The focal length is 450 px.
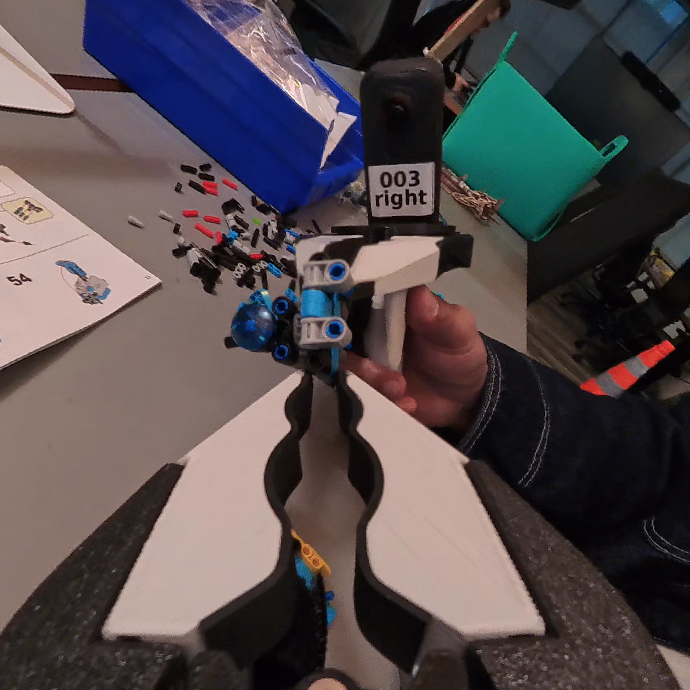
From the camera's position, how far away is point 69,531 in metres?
0.183

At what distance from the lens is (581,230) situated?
46.63 inches

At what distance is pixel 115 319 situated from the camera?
286 mm

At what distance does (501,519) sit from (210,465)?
0.192ft

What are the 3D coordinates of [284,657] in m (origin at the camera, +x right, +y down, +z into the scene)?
(-0.029, 0.151, 0.190)

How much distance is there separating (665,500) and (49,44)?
70.9 centimetres

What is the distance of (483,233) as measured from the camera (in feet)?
3.687

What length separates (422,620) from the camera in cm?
6.0

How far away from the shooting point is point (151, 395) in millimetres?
260

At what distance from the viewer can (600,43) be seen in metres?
5.307

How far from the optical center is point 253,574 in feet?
0.214

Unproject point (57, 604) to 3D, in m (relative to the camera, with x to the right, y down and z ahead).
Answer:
(-0.043, 0.039, 0.059)

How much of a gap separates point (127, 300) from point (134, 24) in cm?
34.2

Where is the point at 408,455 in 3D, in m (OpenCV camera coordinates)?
(0.014, 0.025, 0.094)

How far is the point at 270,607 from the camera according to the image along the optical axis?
6.3 centimetres
